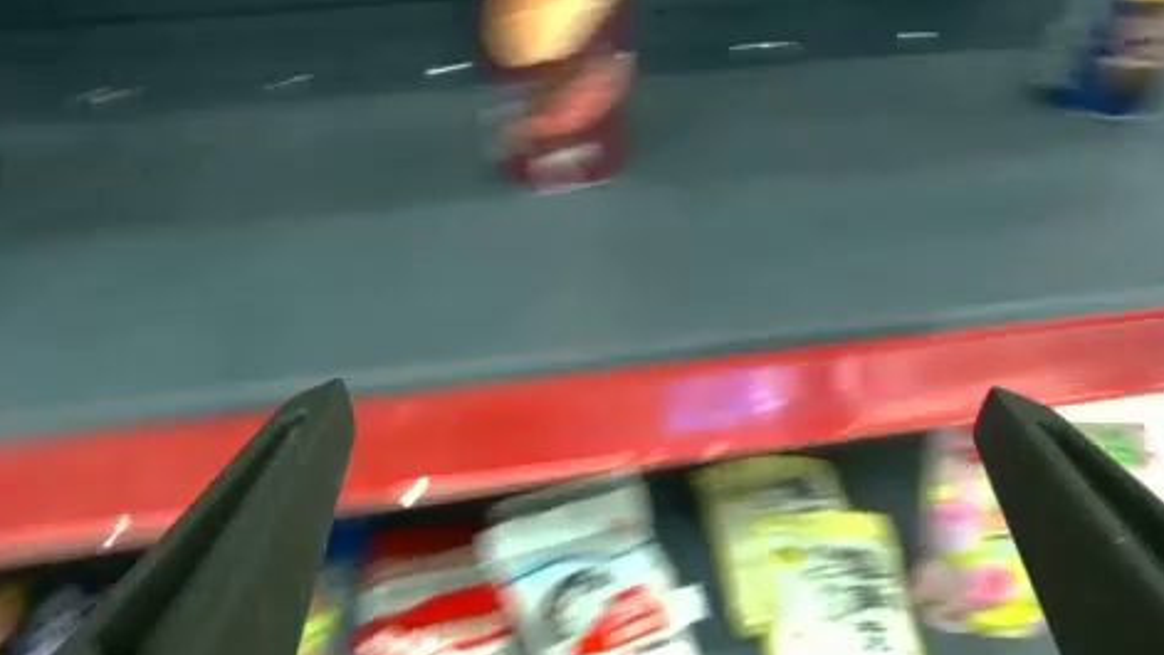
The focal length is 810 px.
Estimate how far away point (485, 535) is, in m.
0.73
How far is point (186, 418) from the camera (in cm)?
28.5
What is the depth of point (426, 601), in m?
0.66
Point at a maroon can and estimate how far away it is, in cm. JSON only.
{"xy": [552, 30], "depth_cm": 35.1}
